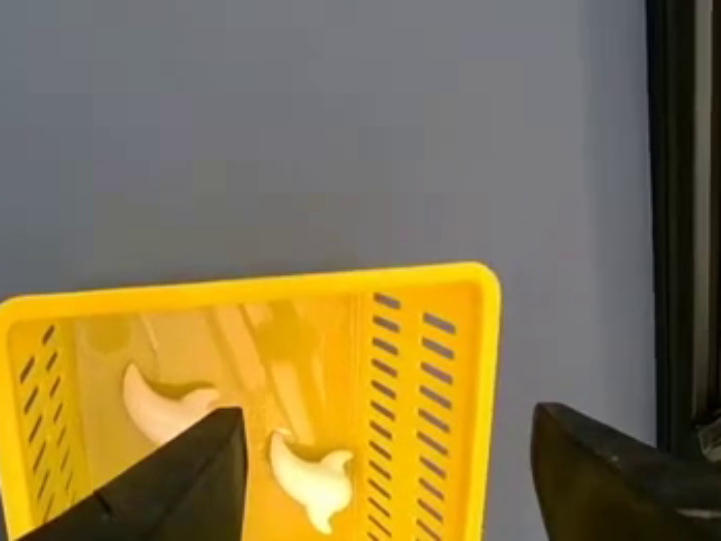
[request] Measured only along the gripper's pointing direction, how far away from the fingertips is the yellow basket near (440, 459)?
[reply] About 7 cm.
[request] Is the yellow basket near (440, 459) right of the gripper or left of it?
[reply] For the yellow basket near (440, 459), it's right.
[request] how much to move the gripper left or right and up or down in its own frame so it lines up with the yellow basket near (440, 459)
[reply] It's 2 cm to the right and 4 cm down in the gripper's frame.
